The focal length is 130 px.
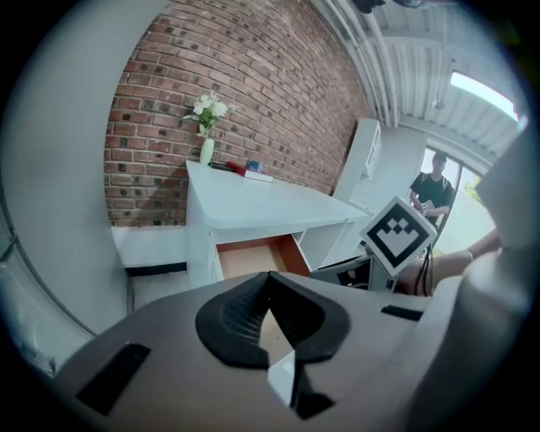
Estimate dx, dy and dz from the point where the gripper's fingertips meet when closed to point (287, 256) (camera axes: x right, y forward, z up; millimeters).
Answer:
(62, 360, -111)

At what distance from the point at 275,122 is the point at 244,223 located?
0.828m

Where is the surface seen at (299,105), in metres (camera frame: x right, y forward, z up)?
(0.221, 0.755, 0.796)

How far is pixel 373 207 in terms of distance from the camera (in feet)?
7.116

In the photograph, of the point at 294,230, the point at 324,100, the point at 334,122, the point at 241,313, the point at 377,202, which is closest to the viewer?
the point at 241,313

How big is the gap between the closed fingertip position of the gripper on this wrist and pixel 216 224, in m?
0.094

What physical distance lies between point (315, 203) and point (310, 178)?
84.4 centimetres

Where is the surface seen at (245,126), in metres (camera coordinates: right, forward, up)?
(-0.136, 0.637, 0.497)

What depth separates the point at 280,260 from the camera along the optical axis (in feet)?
1.581

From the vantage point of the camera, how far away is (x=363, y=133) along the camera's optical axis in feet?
4.117

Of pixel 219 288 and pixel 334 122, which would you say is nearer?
pixel 219 288

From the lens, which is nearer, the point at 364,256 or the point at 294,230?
the point at 364,256

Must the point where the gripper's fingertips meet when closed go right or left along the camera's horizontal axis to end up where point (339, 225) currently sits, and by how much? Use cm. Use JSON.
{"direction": "right", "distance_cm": 46.5}

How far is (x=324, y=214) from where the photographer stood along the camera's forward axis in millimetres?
377

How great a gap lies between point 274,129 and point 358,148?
1.284 meters

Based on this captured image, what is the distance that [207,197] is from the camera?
8.36 inches

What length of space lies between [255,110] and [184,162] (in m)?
0.492

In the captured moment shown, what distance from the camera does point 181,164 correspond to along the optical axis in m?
0.541

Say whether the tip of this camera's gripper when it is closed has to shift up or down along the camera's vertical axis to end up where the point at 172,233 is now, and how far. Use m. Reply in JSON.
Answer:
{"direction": "down", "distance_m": 0.058}

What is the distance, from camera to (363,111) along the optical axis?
1.339m

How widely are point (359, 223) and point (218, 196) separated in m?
1.646

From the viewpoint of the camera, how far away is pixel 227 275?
34.0 cm

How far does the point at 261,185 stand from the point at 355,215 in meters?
0.564

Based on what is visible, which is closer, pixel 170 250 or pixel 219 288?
pixel 219 288

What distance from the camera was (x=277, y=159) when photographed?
884 mm

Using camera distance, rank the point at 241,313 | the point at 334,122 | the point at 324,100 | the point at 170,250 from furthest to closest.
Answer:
the point at 334,122
the point at 324,100
the point at 170,250
the point at 241,313

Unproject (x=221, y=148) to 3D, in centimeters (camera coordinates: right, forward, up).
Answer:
(-25.8, 62.5, 35.5)
